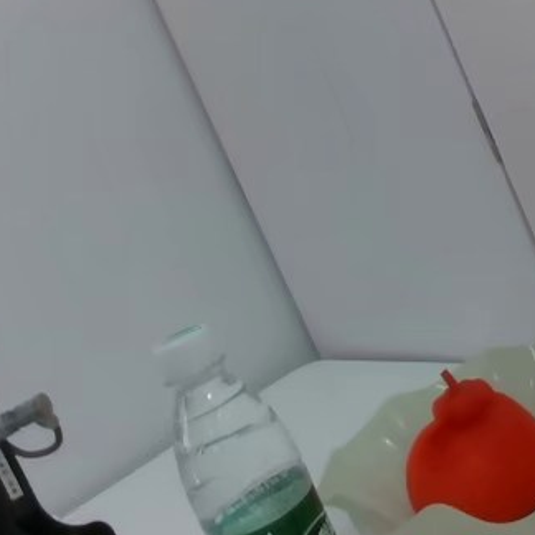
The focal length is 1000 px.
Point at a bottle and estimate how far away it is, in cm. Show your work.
Location: (245, 474)
Edge pixels: (192, 507), (299, 456)
Apparent size = √((299 - 192)² + (507 - 456)²) = 119 px
Actual size ≈ 5.8 cm
Distance = focal length · actual size / apparent size = 1000 · 5.8 / 119 = 48.7 cm
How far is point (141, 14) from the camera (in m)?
1.014
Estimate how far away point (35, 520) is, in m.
0.444
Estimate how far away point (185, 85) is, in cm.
103.2
